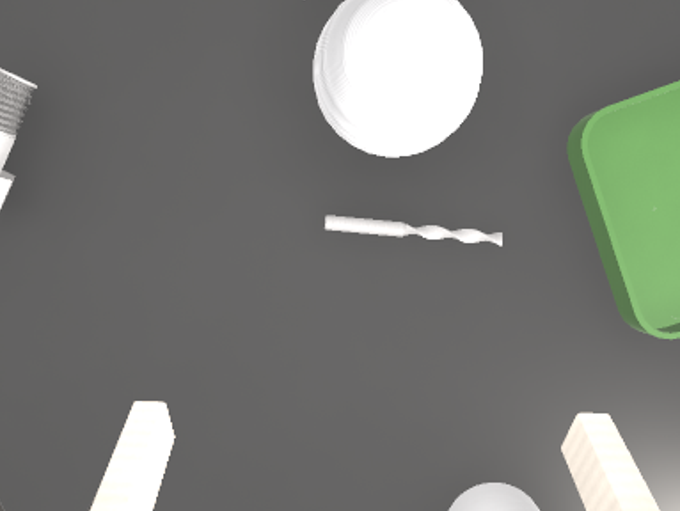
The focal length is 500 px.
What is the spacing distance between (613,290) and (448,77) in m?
0.117

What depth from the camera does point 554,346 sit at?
206 mm

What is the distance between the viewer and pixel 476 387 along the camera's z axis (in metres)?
0.206

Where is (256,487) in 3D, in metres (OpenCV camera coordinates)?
(-0.035, 0.097, 0.207)

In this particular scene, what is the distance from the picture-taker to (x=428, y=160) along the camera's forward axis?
7.90 inches

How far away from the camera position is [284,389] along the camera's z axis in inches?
8.06

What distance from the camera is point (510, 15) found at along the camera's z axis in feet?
0.649

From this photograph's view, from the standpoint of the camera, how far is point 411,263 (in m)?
0.203

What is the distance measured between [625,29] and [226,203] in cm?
17.3

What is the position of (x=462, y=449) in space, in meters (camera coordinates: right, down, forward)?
(0.050, 0.081, 0.208)

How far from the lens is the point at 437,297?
0.669 ft

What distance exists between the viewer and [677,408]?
0.685ft

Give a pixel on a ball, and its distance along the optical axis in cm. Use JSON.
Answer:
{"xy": [398, 68], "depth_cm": 14.3}

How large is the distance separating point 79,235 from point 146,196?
0.105 ft

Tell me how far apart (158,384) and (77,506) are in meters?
0.063
